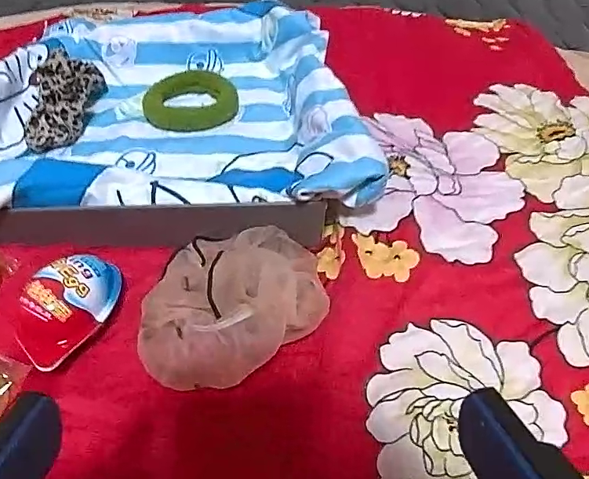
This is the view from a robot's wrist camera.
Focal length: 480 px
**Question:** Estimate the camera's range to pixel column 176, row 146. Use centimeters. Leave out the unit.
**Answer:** 36.0

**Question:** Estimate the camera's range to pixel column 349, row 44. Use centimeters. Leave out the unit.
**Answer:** 48.2

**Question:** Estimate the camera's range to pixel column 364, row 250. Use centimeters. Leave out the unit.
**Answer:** 28.3

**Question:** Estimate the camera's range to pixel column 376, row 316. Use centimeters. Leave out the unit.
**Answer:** 25.6

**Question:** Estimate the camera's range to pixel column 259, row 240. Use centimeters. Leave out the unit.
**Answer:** 25.0

